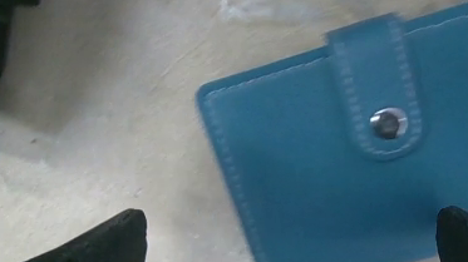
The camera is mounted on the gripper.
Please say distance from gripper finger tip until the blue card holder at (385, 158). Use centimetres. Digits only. 3.4
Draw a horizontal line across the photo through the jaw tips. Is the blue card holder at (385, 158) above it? yes
